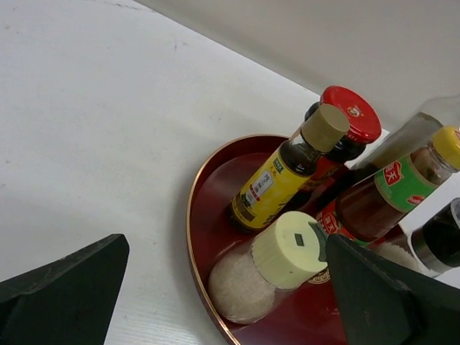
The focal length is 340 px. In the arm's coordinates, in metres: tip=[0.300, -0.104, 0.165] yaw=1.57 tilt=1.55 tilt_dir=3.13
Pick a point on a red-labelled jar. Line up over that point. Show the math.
Red-labelled jar: at (366, 129)
Going straight down, the gripper lands at: (137, 336)
Gap right in the image: about 0.138 m
Gap up in the image: about 0.159 m
Image right, in the arm's axes = (cos(yaw), sin(yaw)) = (cos(1.57), sin(1.57)) = (0.001, 1.000)
Image up, in the arm's axes = (-sin(yaw), cos(yaw)) = (-1.000, 0.001)
Move = gap right * image right + gap up * image up = 0.138 * (0.001, 1.000) + 0.159 * (-1.000, 0.001) = (-0.159, 0.138) m
New position = tip + move = (0.300, -0.104) + (-0.159, 0.138) = (0.141, 0.034) m
Distance to move = sqrt((-0.159)^2 + 0.138^2) = 0.211 m
Lined up before the move (within 0.02 m)? 0.211 >= 0.02, so no
